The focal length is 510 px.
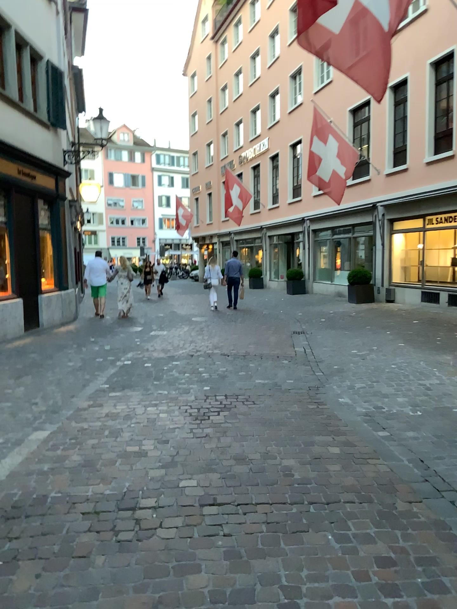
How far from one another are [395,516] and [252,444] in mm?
1293

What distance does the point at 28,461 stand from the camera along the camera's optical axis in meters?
3.57

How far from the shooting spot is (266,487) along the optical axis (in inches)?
120

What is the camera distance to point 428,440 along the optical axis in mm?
3848

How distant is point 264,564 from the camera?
2264 millimetres

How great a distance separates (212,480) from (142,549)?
820 mm

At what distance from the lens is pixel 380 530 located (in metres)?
2.55

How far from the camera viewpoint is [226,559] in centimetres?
230

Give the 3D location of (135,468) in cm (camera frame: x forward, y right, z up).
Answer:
(338, -61, -113)

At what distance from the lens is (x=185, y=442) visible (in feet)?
12.6

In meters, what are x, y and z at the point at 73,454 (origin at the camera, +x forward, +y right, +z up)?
(3.65, -1.10, -1.13)

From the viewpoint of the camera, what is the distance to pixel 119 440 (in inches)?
154

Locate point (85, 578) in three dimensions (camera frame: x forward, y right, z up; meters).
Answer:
(2.21, -0.62, -1.22)

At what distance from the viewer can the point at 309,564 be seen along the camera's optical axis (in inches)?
89.1
